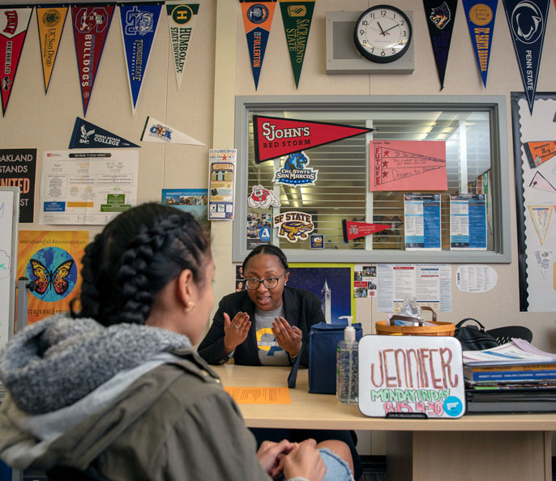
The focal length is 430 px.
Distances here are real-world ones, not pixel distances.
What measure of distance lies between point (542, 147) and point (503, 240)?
66 centimetres

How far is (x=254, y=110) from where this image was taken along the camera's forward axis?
288 cm

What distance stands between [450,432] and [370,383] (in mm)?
344

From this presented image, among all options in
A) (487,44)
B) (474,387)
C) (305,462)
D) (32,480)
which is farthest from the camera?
(487,44)

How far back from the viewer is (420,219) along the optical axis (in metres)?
2.79

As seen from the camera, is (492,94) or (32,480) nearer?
(32,480)

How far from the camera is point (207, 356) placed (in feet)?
6.24

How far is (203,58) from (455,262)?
7.01 ft

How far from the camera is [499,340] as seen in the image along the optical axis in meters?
2.41

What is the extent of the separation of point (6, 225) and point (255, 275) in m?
1.32

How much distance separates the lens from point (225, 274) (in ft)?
8.96

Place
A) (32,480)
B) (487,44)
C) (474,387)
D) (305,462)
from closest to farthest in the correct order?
(305,462), (474,387), (32,480), (487,44)

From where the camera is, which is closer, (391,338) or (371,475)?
(391,338)

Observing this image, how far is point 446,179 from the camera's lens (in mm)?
2811

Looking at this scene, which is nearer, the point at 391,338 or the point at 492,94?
the point at 391,338

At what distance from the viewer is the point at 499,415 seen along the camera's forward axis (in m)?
1.25

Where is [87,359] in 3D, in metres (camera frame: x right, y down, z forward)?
(-0.27, 0.17, 0.61)

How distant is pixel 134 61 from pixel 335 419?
8.79 ft

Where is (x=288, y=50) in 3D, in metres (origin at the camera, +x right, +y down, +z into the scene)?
(0.07, -1.26, 2.83)

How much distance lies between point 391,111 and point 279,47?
2.83ft

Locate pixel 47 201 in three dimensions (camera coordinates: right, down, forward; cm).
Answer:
(-156, -27, 289)

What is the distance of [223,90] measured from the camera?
9.25 feet

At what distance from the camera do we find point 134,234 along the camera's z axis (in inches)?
29.0
